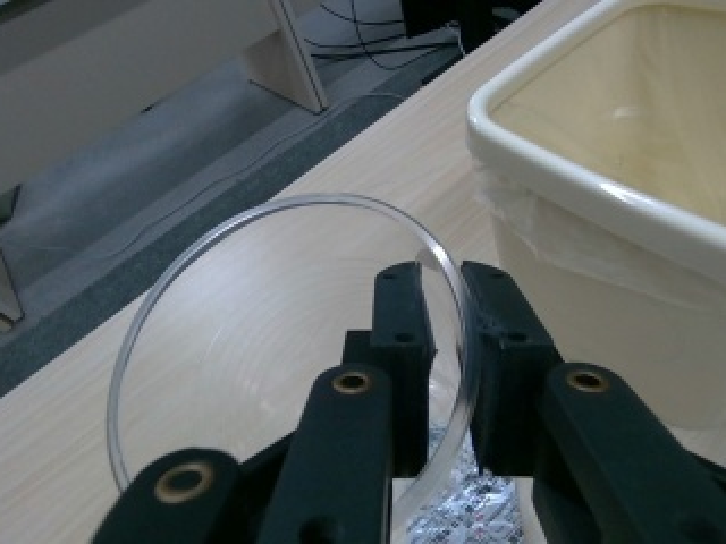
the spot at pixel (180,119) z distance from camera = 2067mm
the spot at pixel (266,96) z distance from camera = 1992mm
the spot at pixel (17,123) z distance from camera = 1312mm
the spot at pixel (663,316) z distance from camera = 189mm
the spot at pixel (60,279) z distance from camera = 1586mm
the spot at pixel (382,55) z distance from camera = 1929mm
